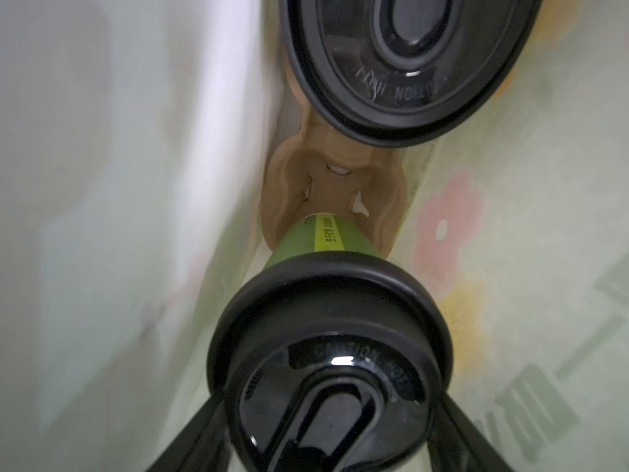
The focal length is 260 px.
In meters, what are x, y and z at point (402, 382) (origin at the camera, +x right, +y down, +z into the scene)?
(0.024, 0.038, 0.070)

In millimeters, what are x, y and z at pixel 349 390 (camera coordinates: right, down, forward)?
(9, 39, 70)

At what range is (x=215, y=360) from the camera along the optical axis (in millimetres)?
81

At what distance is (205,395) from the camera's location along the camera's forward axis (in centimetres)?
18.0

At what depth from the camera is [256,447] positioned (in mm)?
76

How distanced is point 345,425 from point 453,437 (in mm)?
28

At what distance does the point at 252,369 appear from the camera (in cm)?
6.9

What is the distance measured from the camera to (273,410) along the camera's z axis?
73 millimetres

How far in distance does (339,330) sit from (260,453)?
0.144 feet

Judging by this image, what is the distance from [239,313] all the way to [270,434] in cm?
3.3

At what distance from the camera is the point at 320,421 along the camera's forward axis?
2.84 inches

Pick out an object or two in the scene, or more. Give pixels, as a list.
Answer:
- brown pulp carrier (333,183)

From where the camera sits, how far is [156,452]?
141mm

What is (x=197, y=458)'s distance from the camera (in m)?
0.064
